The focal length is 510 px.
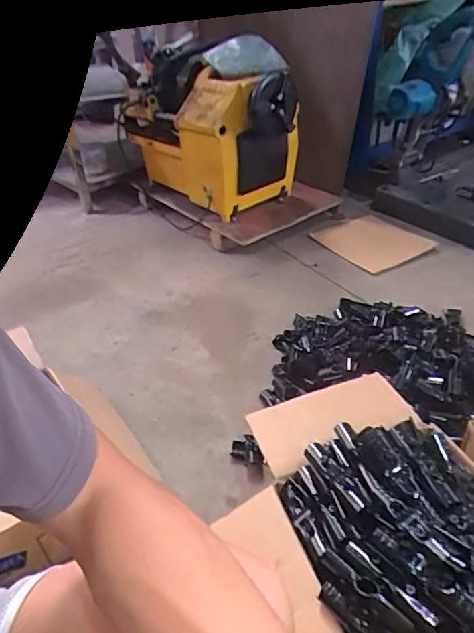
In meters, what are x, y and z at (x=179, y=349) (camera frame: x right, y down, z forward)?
(-0.138, 0.080, 1.218)

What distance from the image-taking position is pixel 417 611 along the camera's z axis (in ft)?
1.774

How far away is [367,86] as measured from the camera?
70.41 inches

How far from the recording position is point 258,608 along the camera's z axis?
28.7cm

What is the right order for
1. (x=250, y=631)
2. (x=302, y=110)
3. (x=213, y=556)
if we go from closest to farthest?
(x=250, y=631)
(x=213, y=556)
(x=302, y=110)

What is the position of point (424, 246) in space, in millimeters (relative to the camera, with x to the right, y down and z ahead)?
(520, -195, 1405)

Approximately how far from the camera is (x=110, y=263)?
5.030 feet

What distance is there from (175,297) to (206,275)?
110 mm

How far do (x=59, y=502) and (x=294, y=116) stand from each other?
1361 mm

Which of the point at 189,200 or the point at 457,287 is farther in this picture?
the point at 189,200

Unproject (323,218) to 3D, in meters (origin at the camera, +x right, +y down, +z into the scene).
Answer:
(0.278, -0.316, 1.634)

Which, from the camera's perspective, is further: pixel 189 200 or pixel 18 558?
pixel 189 200

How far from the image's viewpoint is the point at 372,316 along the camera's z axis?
1157 millimetres

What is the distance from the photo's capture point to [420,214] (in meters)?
1.564

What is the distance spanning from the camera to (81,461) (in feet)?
1.118

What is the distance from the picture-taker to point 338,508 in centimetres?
67.3

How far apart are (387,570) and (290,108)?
1218 millimetres

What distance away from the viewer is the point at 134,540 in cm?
31.5

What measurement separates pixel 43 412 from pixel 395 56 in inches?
70.59

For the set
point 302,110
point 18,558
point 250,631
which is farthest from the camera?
point 302,110

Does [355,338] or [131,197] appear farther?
[131,197]

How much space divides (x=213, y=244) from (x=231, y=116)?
0.379m

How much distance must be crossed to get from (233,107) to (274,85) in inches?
5.09
